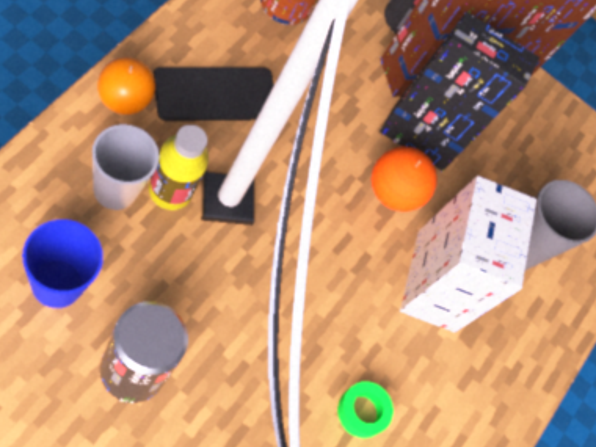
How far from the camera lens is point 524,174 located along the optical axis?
1.18 m

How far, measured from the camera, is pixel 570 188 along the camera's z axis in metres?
1.05

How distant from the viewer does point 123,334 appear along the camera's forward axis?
828 millimetres

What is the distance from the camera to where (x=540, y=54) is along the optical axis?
1.17m

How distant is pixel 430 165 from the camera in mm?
1066

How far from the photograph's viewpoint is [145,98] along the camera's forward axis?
3.337ft

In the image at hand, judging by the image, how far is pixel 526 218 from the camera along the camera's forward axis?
0.97 metres

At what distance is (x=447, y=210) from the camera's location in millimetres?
1024

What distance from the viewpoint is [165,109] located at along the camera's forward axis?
41.67 inches
